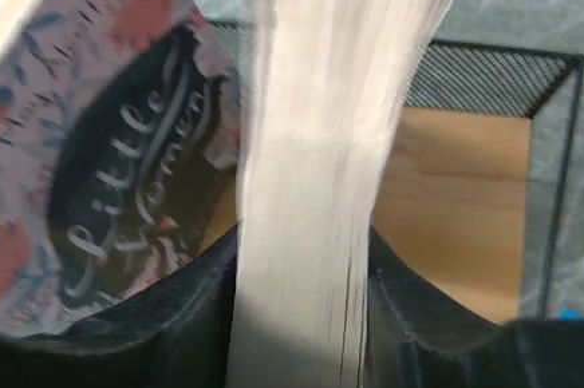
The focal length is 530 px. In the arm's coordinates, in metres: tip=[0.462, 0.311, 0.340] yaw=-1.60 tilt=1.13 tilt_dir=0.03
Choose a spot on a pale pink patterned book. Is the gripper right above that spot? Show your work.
Pale pink patterned book: at (71, 190)
Spot straight below the gripper: (302, 233)
Gap right in the picture ≈ -0.081 m
Gap up in the picture ≈ 0.017 m
Picture right, in the arm's axes = (cos(yaw), sin(yaw)) = (cos(-1.60), sin(-1.60)) = (-0.029, -1.000)
Picture up, in the arm's axes = (-sin(yaw), cos(yaw)) = (1.000, -0.029)
Move = gap right × picture right + gap up × picture up = -0.081 × (-0.029, -1.000) + 0.017 × (1.000, -0.029) = (0.019, 0.081) m
Target = tip + move = (0.462, 0.311) + (0.019, 0.081) = (0.481, 0.392) m
Length of the move = √(0.019² + 0.081²) = 0.083 m
Lined up (within 0.02 m)? 0.083 ≥ 0.02, so no
